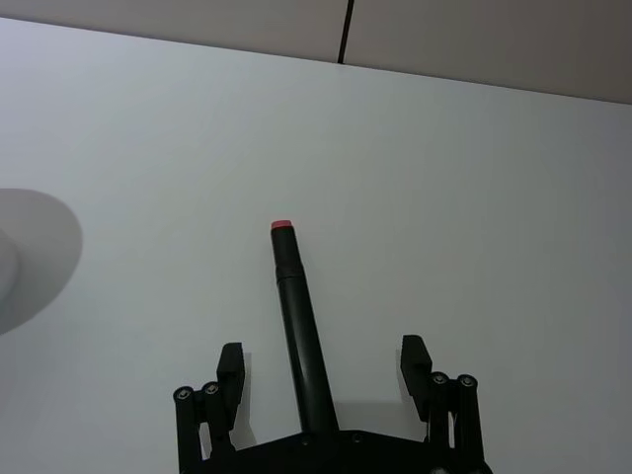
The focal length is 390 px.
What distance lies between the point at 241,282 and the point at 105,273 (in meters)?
0.076

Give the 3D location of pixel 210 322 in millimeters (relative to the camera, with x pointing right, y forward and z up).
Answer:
(-55, 208, -46)

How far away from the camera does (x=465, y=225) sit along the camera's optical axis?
264mm

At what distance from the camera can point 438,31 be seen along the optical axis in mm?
321

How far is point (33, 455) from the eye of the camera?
0.168 meters

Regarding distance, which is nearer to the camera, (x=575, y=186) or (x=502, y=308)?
(x=502, y=308)

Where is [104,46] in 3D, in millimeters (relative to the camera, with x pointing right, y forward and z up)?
(-172, 317, 157)

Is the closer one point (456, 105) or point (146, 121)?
point (146, 121)

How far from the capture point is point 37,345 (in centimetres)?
19.1

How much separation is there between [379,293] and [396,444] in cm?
12.2

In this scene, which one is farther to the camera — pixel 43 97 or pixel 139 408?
pixel 43 97

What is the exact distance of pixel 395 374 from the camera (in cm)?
20.4

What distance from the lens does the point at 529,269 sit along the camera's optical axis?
9.87 inches

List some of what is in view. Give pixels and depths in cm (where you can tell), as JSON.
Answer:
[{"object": "black marker", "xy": [298, 317], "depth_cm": 19.6}, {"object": "beige wall", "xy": [179, 13]}, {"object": "white table", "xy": [475, 179], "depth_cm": 28.9}]

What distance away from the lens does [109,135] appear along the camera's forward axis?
0.885 ft

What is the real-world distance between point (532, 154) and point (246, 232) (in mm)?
238

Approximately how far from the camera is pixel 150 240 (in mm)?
230

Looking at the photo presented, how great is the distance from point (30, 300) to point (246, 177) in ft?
0.464
